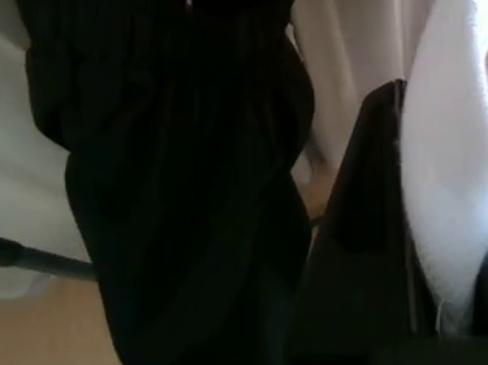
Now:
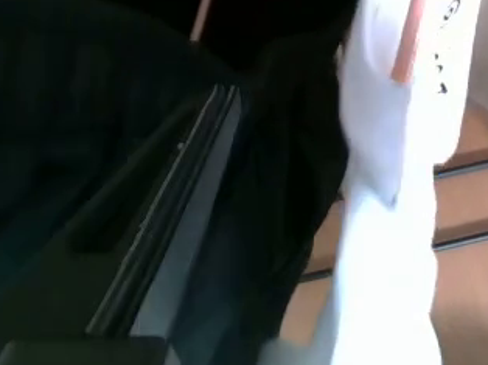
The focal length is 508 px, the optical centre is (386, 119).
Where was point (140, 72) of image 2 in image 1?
[169, 33]
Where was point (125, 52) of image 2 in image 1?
[159, 20]
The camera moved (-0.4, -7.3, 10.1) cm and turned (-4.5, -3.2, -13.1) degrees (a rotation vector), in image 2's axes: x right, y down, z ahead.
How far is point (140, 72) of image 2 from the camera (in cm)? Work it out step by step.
Match in image 1: (169, 33)
Lens distortion: small
Corrected for the turn = (169, 33) rotated by (4.5, 3.2, 13.1) degrees = (227, -50)
Disparity in y = -50 - 72 = -122 px
Pixels from centre = -50 - 119 = -169 px
Depth = (focal length * move down - pixels from centre * move ahead) / disparity = (508 * (-7.3) - (-169) * 10.1) / (-122) = (-3708.4 - (-1706.9)) / (-122) = -2001.5 / (-122) = 16.4 cm
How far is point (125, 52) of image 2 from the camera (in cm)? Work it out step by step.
Match in image 1: (159, 20)
Lens distortion: small
Corrected for the turn = (159, 20) rotated by (4.5, 3.2, 13.1) degrees = (220, -65)
Disparity in y = -65 - 52 = -117 px
Pixels from centre = -65 - 119 = -184 px
Depth = (focal length * move down - pixels from centre * move ahead) / disparity = (508 * (-7.3) - (-184) * 10.1) / (-117) = (-3708.4 - (-1858.4)) / (-117) = -1850 / (-117) = 15.8 cm
